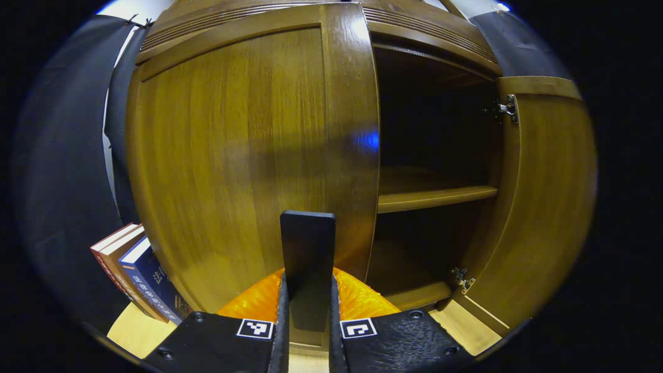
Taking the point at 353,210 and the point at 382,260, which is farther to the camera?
the point at 382,260

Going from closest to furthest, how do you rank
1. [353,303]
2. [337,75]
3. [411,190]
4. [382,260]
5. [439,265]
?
[353,303] → [337,75] → [411,190] → [439,265] → [382,260]

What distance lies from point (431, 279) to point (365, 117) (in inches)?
20.23

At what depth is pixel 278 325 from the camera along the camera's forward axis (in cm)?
6.6

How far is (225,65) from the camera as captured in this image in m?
0.11

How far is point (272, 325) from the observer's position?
62mm

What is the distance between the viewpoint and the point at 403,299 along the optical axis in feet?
1.23

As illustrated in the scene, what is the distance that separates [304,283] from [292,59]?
0.17 m

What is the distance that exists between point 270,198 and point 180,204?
0.321ft

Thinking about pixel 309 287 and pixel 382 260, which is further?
pixel 382 260

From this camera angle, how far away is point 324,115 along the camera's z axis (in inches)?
4.81

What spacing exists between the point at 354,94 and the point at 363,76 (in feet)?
0.05

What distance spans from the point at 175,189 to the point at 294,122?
13.2cm

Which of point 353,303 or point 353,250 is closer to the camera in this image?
point 353,303

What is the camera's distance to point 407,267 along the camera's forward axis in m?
0.49

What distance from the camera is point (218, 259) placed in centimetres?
16.7

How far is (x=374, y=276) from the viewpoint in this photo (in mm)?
472

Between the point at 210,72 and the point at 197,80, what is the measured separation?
0.01 m

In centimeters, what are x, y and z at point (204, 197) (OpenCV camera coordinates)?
(-10.6, 1.2, 14.2)

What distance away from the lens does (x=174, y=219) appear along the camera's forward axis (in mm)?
153

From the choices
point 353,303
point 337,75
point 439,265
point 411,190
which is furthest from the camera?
point 439,265

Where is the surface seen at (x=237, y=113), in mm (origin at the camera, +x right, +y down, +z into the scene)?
(-65, -58, 118)

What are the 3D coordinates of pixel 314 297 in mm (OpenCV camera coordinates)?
(-10, 90, 121)
